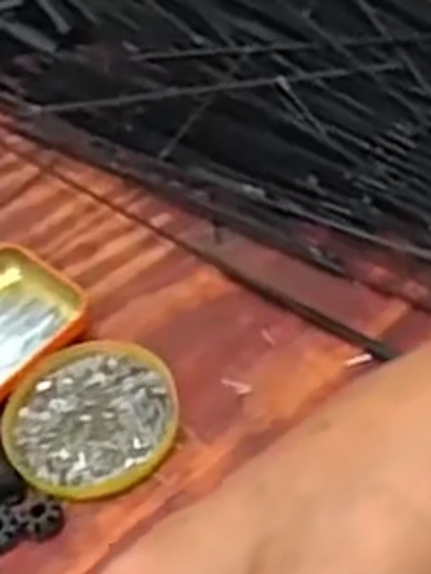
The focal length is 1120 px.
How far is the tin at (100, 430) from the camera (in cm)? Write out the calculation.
Edges: (0, 420), (179, 420)
Real size ≈ 8.7 cm
Apparent size = 179 − 0 = 179 px
Depth = focal length × real size / apparent size = 1120 × 8.7 / 179 = 54.4 cm
